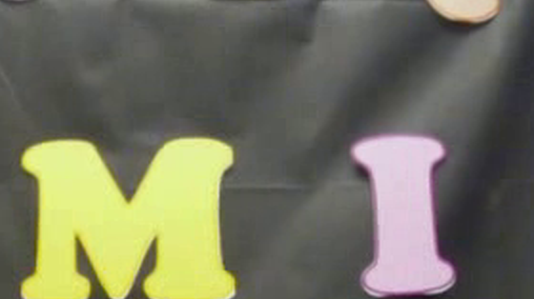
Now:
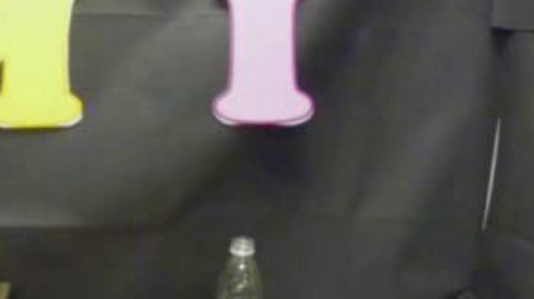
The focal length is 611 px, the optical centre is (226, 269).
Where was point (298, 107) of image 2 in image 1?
[441, 276]
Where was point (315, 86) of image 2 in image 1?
[455, 253]
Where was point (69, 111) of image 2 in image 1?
[223, 287]
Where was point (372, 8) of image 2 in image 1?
[500, 165]
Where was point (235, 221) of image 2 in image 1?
out of view
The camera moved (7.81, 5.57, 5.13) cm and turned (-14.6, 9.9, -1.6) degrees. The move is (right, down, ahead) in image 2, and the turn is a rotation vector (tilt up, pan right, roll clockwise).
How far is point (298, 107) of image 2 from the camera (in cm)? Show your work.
Match in image 1: (441, 276)
Lens distortion: too large to triangulate
Depth by eye ≈ 98.5 cm
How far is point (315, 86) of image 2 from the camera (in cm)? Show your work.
Match in image 1: (455, 253)
Lens distortion: too large to triangulate
Depth by eye ≈ 99.3 cm
